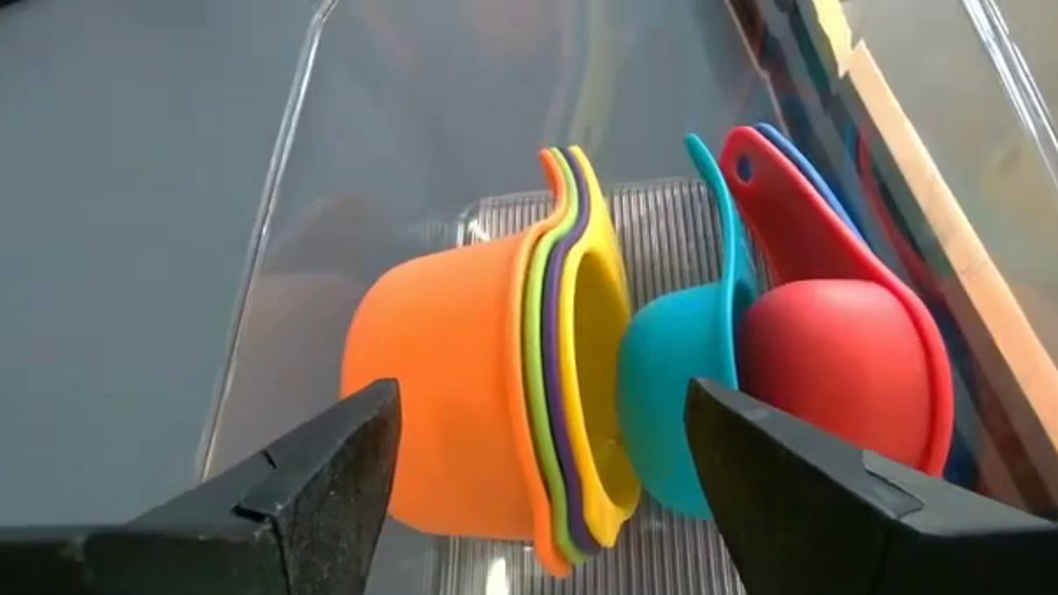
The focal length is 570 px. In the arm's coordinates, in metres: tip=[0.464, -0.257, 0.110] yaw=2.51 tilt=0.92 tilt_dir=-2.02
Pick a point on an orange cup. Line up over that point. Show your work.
Orange cup: at (444, 404)
Spot straight below the gripper: (559, 409)
Gap right in the picture ≈ -0.024 m
Gap up in the picture ≈ 0.004 m
Picture right, in the arm's axes = (cos(yaw), sin(yaw)) = (cos(2.51), sin(2.51)) = (-0.807, 0.590)
Picture up, in the arm's axes = (-sin(yaw), cos(yaw)) = (-0.590, -0.807)
Move = gap right × picture right + gap up × picture up = -0.024 × (-0.807, 0.590) + 0.004 × (-0.590, -0.807) = (0.017, -0.017) m
New position = tip + move = (0.464, -0.257) + (0.017, -0.017) = (0.481, -0.274) m
Length of the move = √(0.017² + (-0.017)²) = 0.024 m
Already lined up (within 0.02 m)? 0.024 ≥ 0.02, so no
